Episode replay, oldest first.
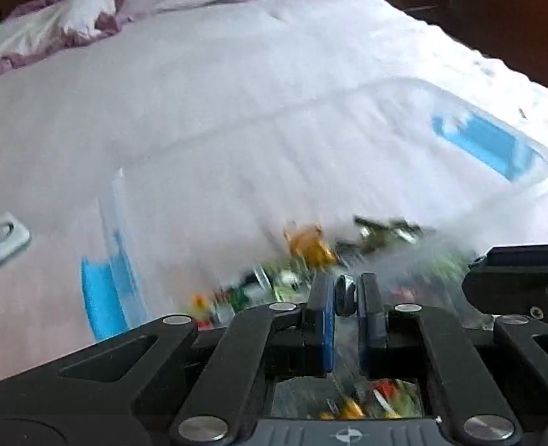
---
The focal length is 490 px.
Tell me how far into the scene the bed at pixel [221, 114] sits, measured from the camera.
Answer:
74.3 cm
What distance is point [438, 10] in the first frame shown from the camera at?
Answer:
171.1 cm
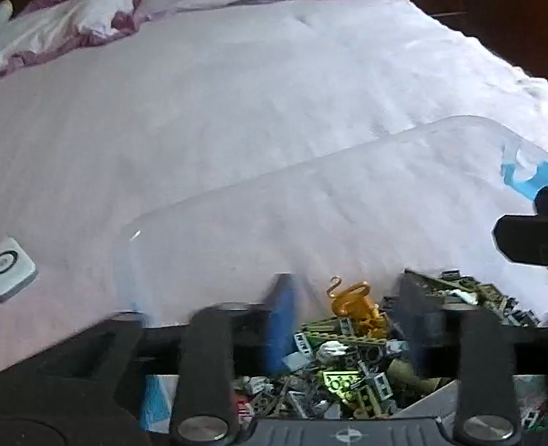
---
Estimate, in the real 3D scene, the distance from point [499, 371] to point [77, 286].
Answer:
46.3 cm
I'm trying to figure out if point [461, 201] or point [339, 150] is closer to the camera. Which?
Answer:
point [461, 201]
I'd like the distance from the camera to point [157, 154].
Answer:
67.6 cm
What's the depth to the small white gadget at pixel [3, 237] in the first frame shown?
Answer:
53.8 cm
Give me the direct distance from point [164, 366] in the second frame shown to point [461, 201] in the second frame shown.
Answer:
45.4 cm
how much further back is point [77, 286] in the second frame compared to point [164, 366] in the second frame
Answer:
37.2 cm
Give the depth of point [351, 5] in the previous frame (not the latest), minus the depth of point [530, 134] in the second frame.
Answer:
62.1 cm
